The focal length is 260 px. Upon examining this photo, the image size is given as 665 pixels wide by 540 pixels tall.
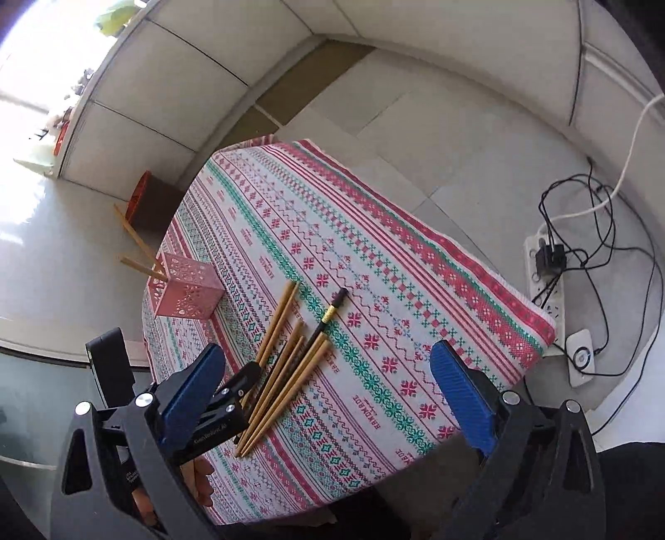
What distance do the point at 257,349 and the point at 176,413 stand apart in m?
0.254

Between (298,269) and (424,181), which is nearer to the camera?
(298,269)

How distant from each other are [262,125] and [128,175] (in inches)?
27.47

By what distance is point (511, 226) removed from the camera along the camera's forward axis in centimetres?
39.1

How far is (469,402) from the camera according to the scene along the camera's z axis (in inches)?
2.81

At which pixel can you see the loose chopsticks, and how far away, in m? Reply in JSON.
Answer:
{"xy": [286, 361], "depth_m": 0.278}

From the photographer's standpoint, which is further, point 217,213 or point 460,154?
point 460,154

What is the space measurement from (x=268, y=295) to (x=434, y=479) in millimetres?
519

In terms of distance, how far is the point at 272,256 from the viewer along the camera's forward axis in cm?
32.7

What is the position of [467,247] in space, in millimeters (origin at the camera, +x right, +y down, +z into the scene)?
(265, -51, 435)

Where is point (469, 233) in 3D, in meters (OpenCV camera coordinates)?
(0.271, -0.080, 0.437)

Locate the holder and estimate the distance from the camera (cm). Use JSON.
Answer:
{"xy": [187, 290], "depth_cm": 32.0}

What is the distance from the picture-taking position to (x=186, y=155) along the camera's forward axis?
3.288 ft

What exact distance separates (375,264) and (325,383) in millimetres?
133

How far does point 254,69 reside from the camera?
33.05 inches

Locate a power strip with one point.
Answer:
(557, 303)

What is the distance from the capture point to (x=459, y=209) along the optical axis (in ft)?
1.488

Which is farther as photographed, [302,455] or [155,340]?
[155,340]

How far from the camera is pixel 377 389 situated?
8.67 inches

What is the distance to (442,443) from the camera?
7.00 inches
